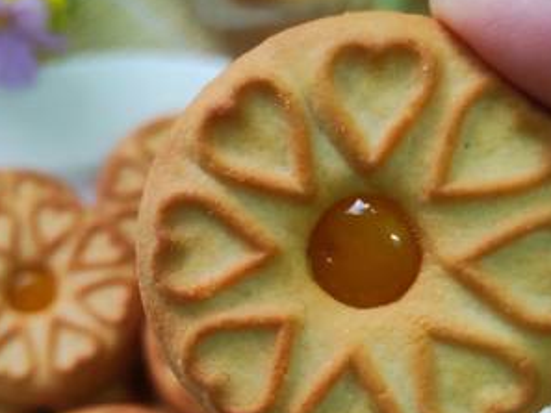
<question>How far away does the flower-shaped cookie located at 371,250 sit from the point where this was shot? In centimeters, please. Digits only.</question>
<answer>18.8</answer>
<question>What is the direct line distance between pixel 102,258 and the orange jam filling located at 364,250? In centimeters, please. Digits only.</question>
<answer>9.2</answer>
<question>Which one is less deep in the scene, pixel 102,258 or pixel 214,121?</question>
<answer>pixel 214,121</answer>
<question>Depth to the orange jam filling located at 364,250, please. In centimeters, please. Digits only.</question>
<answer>18.8</answer>
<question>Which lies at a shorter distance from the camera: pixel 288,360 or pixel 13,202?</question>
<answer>pixel 288,360</answer>
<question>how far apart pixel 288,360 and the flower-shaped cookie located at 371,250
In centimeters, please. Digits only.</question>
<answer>1.5</answer>
